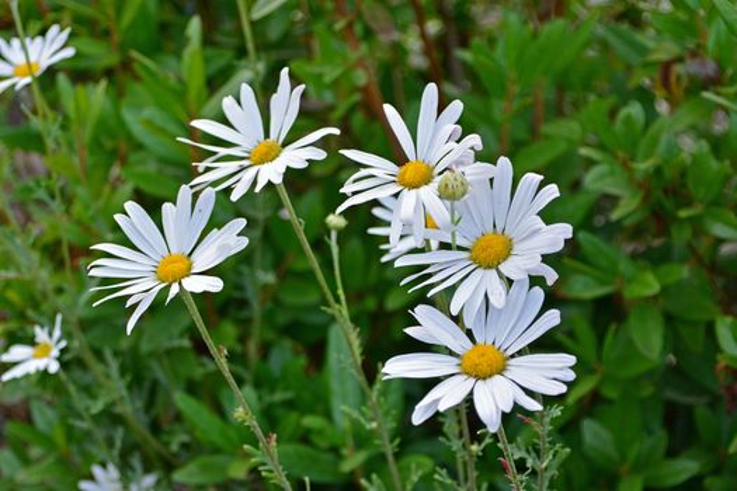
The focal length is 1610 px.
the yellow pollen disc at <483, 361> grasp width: 1.3 cm.
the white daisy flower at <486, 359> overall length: 5.7 cm.
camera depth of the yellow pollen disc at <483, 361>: 48.1 cm.
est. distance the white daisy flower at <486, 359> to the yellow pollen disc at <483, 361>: 0.1 cm.
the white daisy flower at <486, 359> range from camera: 48.1 cm.
